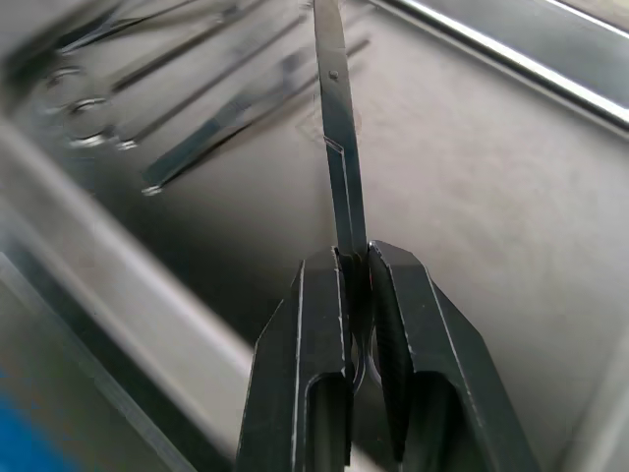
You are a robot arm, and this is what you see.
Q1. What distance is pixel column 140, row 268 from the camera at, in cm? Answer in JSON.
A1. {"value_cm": 12.8}

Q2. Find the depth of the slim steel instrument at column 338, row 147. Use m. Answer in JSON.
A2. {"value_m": 0.107}

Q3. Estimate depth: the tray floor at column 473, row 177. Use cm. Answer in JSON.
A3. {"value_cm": 15.5}

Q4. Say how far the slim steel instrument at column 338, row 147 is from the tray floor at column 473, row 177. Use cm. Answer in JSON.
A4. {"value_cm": 7.5}

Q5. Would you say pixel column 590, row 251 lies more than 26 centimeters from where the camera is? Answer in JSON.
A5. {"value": false}

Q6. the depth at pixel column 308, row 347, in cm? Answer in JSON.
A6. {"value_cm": 6.2}

